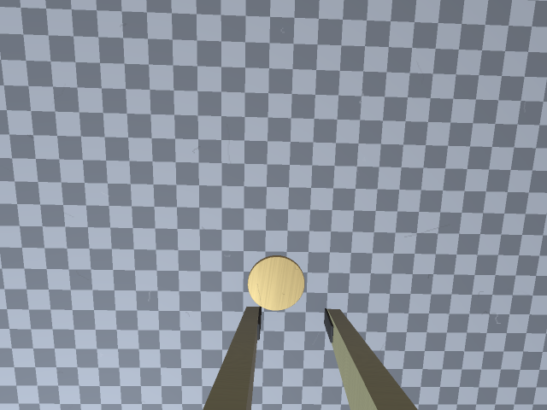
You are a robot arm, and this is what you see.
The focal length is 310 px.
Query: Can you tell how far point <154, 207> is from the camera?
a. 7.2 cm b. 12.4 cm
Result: b.
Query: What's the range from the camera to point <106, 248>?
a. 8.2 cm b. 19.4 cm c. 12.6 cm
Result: c.
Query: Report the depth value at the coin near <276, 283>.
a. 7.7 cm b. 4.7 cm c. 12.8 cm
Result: c.
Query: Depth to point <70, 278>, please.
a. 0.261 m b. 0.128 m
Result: b.
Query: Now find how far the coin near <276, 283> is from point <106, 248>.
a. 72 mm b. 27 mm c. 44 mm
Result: a.
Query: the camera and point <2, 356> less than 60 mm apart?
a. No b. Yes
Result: a.
